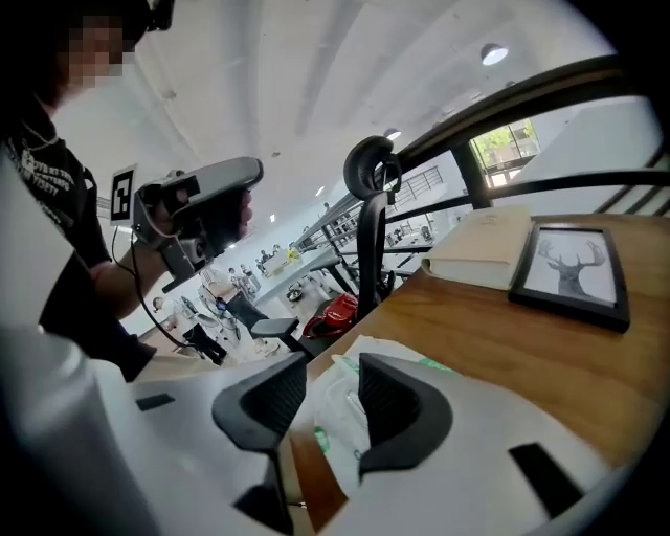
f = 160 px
nearer the camera, point x=475, y=195 or point x=338, y=126 = point x=475, y=195
nearer the camera, point x=232, y=147 or point x=353, y=302 = point x=353, y=302
nearer the camera, point x=355, y=171 or point x=341, y=322 = point x=355, y=171
point x=216, y=159 depth from viewpoint = 241 cm
